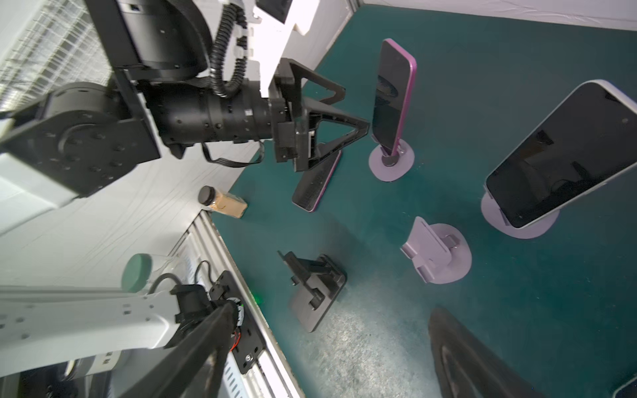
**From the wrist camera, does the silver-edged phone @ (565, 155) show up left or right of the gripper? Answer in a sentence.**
To reach the silver-edged phone @ (565, 155), the hand has to go right.

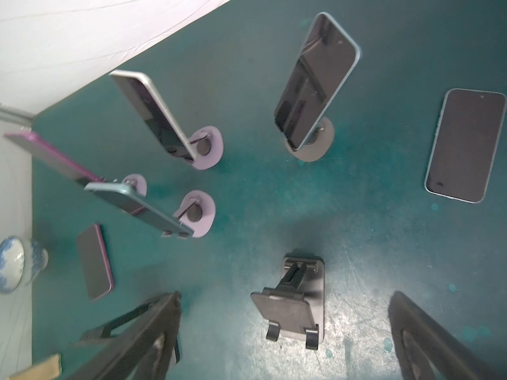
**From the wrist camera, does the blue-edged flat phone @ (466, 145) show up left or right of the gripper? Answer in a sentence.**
To reach the blue-edged flat phone @ (466, 145), the hand has to go right.

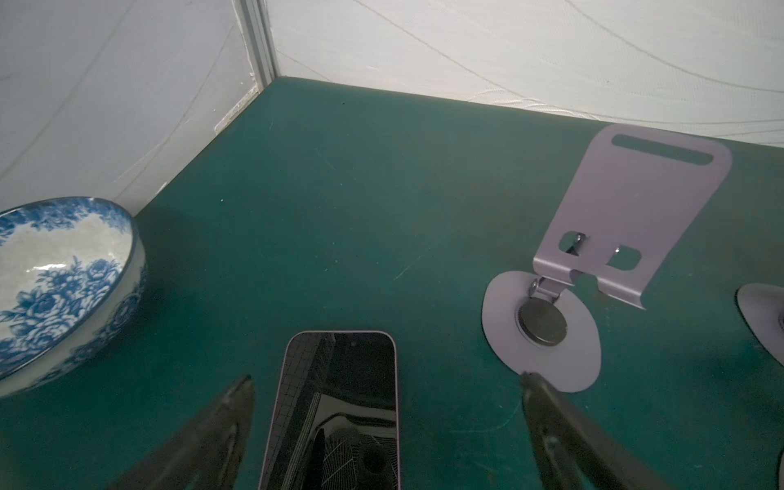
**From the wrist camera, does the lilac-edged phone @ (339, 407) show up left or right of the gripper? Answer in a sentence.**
To reach the lilac-edged phone @ (339, 407), the hand has to go left.

